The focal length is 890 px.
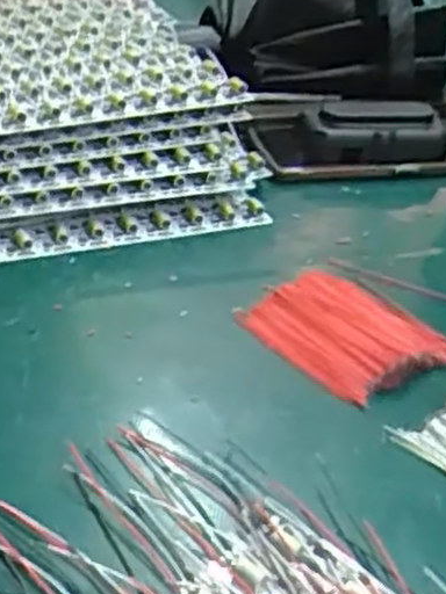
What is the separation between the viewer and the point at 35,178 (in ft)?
1.759

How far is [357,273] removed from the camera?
1.727 ft

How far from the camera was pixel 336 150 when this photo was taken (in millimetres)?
641

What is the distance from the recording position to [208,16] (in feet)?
2.434

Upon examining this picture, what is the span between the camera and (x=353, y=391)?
446 mm

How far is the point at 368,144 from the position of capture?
2.108ft

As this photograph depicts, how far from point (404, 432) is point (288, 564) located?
4.20 inches

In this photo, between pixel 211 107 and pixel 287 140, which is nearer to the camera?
pixel 211 107

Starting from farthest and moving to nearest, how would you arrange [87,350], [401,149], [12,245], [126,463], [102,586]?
1. [401,149]
2. [12,245]
3. [87,350]
4. [126,463]
5. [102,586]

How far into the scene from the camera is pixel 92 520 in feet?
1.180

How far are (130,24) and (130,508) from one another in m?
0.427

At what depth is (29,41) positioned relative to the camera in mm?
648

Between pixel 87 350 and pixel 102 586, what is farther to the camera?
pixel 87 350

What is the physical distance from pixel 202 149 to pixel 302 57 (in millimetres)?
183

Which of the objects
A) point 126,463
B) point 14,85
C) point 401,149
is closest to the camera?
point 126,463

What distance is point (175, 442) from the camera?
0.404 metres

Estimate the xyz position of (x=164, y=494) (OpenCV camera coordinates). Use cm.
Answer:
(-2.5, 8.4, 37.3)

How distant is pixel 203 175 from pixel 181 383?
181mm

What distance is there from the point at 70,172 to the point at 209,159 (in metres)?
0.093

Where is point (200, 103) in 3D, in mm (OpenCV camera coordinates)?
(-16, -126, 594)

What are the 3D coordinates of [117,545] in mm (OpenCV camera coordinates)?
(-42, 99, 350)

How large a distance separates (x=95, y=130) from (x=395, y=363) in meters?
0.238

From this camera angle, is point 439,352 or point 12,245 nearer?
point 439,352
